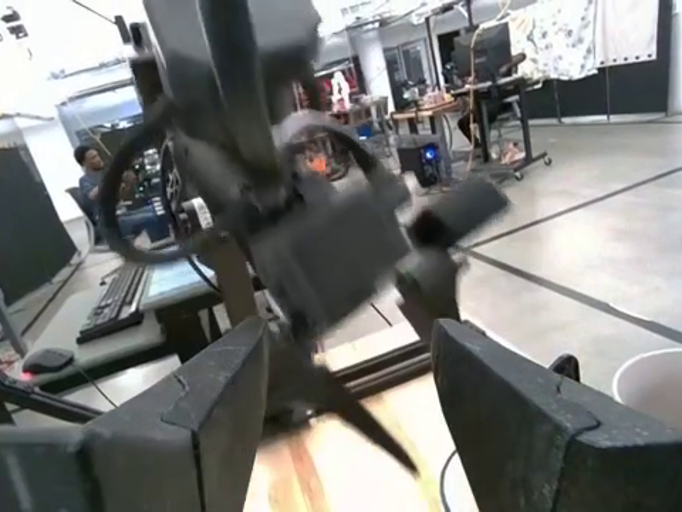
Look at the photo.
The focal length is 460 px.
In this image, the point at x=361, y=491 is behind the point at x=310, y=50 by roughly 40.5 centimetres.
The distance separating the point at x=310, y=50 and the point at x=632, y=309 is roughly 296.7 centimetres.
The point at x=584, y=214 lies at roughly 421.3 centimetres from the camera.
From the point at x=584, y=214 to the point at x=358, y=229 it is 457.3 centimetres.
The estimated distance from the point at x=532, y=239 to the point at x=489, y=451 is 417.2 centimetres.
The point at x=489, y=451 lies at roughly 7.9 centimetres from the camera.
